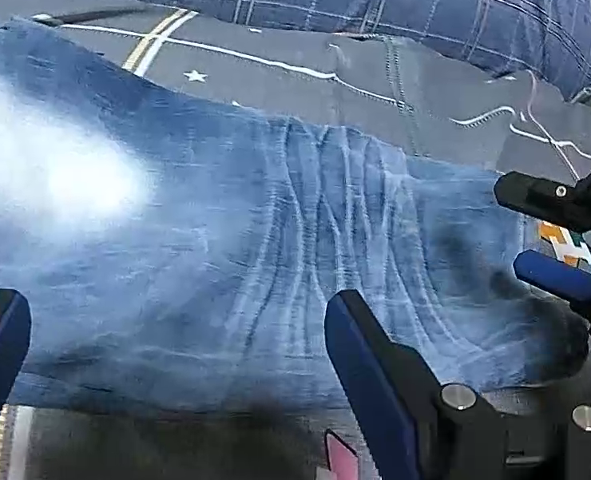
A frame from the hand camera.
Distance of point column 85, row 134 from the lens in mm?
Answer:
Roughly 226 millimeters.
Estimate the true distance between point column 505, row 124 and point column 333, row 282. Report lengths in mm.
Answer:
Roughly 264 millimeters.
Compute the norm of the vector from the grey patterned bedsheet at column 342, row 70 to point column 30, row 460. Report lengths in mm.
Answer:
Roughly 364 millimeters.
